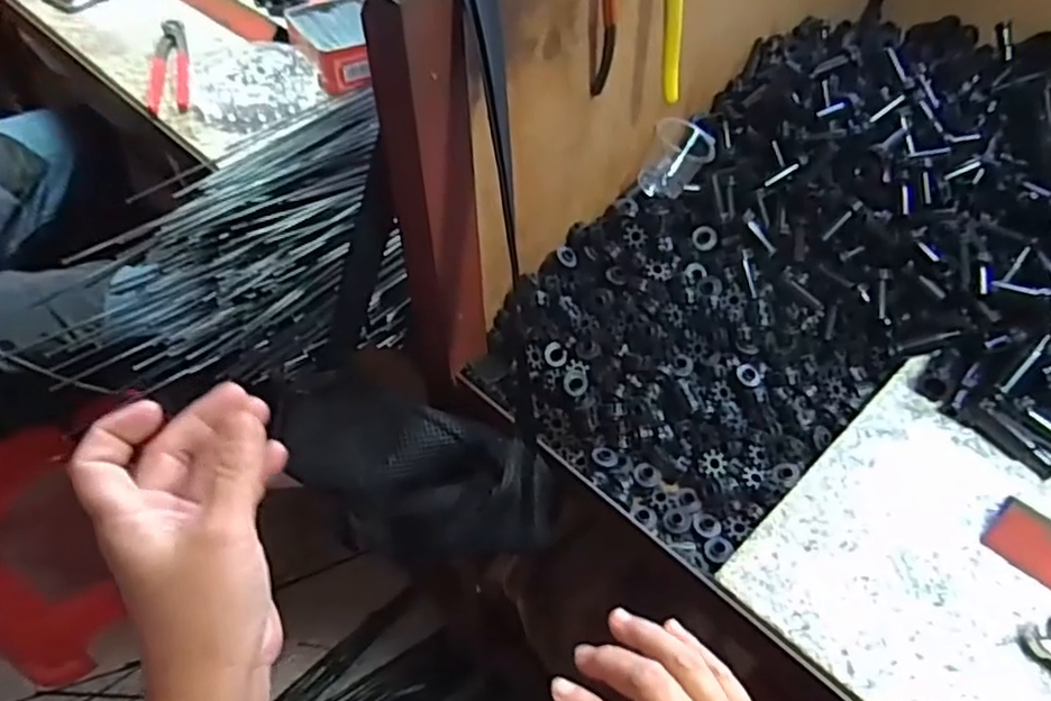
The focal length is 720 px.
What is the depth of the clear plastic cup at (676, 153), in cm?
58.3
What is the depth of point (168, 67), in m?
0.82
